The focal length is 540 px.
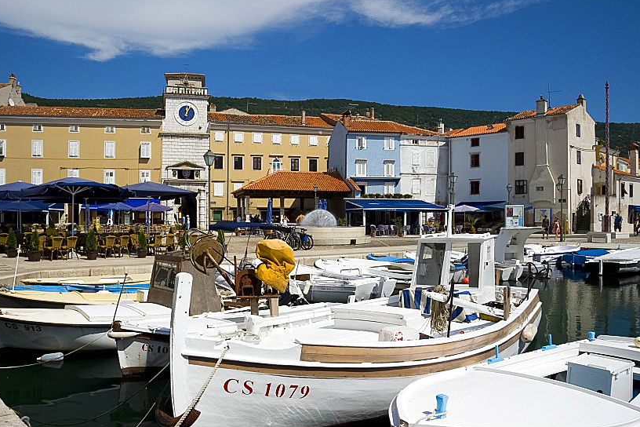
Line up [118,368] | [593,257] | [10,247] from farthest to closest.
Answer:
1. [593,257]
2. [10,247]
3. [118,368]

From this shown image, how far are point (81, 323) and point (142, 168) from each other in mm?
35265

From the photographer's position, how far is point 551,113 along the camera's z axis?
43.9 metres

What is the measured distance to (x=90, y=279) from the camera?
590 inches

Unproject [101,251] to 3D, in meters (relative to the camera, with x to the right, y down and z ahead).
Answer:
(-9.05, 1.58, 21.99)

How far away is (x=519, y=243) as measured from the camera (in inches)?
937

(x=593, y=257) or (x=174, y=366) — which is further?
(x=593, y=257)

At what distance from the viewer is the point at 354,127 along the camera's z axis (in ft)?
150

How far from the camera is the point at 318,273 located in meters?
17.9

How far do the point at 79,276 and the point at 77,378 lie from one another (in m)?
8.13

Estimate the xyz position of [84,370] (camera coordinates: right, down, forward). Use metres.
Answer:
(-4.63, 3.07, 10.44)

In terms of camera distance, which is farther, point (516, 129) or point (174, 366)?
point (516, 129)

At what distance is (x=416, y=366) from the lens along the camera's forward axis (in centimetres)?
720

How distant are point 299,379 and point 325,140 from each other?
144 feet

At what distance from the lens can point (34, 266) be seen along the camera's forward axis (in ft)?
59.9

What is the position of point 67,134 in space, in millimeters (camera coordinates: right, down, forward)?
(-20625, -6428, 43015)

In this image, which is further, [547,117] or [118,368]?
[547,117]

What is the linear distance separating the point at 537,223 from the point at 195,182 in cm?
2777

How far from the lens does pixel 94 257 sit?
2055cm

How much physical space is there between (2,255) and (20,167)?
2433 cm

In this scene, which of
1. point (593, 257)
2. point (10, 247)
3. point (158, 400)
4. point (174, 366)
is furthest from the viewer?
point (593, 257)

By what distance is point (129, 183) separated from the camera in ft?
143

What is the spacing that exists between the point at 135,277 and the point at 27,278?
3499 mm
